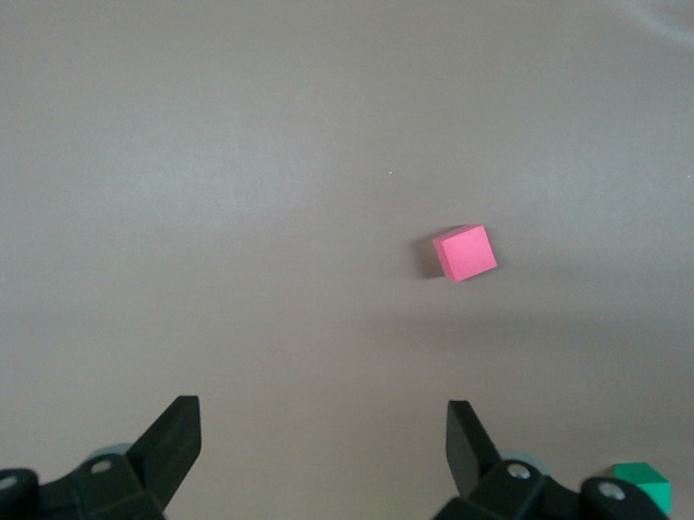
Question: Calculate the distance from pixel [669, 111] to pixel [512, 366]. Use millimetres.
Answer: Approximately 429 millimeters

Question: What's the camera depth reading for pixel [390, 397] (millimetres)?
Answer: Approximately 640 millimeters

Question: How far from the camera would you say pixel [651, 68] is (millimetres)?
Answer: Approximately 584 millimeters

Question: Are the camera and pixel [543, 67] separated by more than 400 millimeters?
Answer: Yes

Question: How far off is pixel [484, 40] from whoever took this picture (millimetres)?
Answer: Approximately 579 millimeters

